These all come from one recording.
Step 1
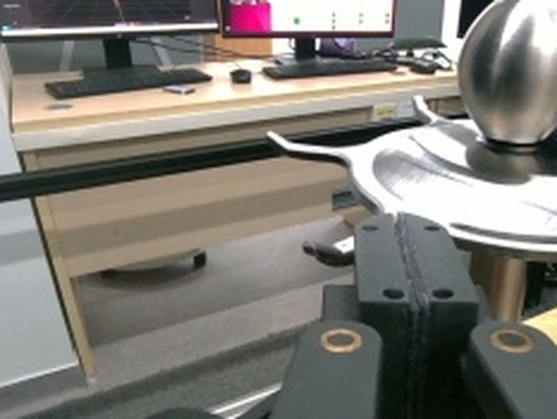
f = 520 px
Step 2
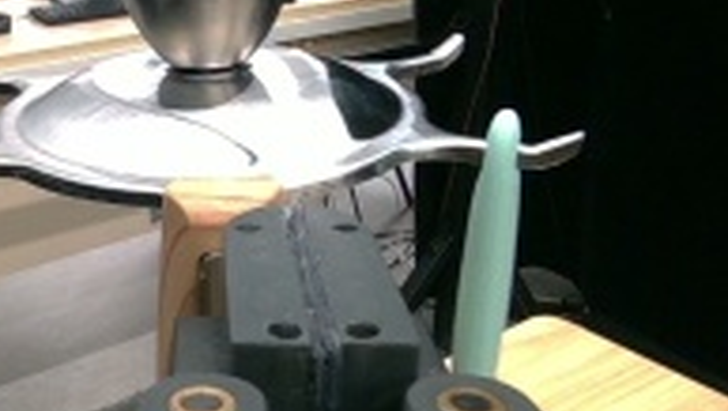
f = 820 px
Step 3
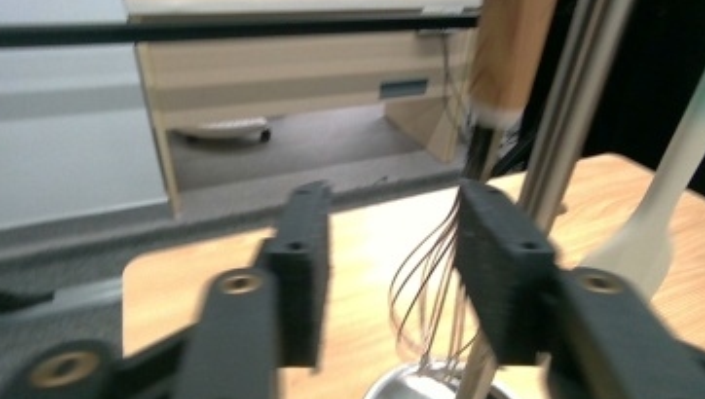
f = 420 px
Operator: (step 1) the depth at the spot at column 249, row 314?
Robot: about 1.71 m
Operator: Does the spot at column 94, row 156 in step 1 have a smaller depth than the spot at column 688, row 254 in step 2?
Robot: yes
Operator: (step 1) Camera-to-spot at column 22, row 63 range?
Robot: about 1.82 m
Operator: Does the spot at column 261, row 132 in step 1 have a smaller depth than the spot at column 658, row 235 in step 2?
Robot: yes
